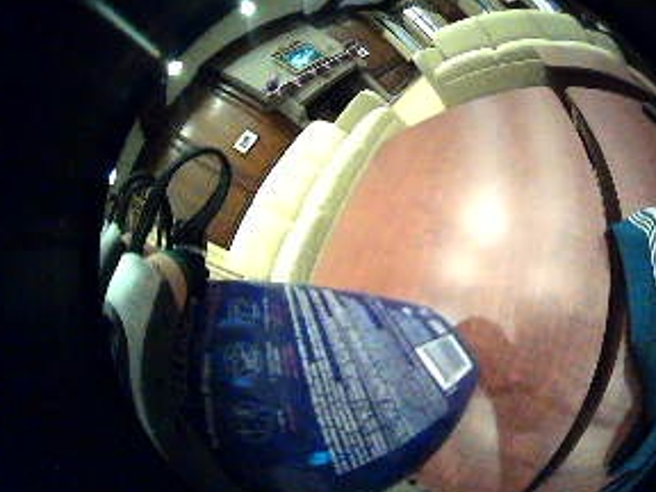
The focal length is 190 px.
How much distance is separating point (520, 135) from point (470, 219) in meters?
0.176

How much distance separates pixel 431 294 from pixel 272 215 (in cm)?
135.8

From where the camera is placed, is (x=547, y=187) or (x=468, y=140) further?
(x=468, y=140)

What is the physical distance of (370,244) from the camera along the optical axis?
354mm

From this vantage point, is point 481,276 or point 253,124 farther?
point 253,124

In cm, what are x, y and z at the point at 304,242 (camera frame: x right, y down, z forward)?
(-12.7, -1.8, 99.7)

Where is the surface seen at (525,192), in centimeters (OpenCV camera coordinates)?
(21.1, -6.7, 11.8)

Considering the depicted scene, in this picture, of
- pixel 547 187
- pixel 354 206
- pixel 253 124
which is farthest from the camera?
pixel 253 124

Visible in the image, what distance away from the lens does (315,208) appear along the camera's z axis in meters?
1.040

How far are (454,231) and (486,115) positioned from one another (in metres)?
0.287

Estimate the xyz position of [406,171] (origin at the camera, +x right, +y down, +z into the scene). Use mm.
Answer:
(160, -165, 360)

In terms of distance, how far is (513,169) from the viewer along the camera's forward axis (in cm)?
13.7

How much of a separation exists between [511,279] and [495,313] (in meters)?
0.037

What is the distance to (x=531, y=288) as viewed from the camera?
8.8 cm

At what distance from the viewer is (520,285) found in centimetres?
9.9

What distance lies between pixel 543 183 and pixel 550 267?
0.107 metres

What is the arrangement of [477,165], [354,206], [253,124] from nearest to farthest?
[477,165]
[354,206]
[253,124]

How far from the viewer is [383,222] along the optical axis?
0.348m

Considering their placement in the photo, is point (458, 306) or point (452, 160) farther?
point (452, 160)

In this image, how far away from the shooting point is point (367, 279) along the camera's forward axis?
0.315 m

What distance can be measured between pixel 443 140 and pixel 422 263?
0.282 m

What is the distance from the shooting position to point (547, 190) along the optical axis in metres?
0.091

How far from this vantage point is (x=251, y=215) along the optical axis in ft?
4.673
